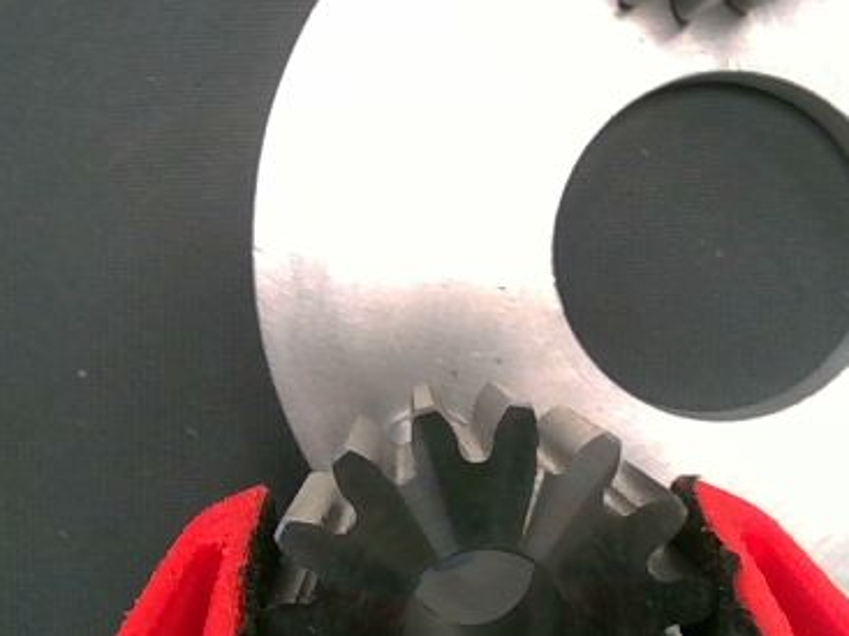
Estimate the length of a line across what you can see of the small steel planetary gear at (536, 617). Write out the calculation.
Actual span: about 4.0 cm
Edge pixels: (267, 617), (699, 617)
Span in pixels = 699 - 267 = 432 px
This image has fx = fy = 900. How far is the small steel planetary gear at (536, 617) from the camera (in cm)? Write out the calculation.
Distance from the camera = focal length * actual span / span in pixels = 900 * 4.0 / 432 = 8.3 cm
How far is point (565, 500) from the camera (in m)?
0.08
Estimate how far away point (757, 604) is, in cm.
7.5
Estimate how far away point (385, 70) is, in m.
0.13
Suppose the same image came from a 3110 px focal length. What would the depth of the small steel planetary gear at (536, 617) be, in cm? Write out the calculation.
Distance from the camera = focal length * actual span / span in pixels = 3110 * 4.0 / 432 = 28.8 cm
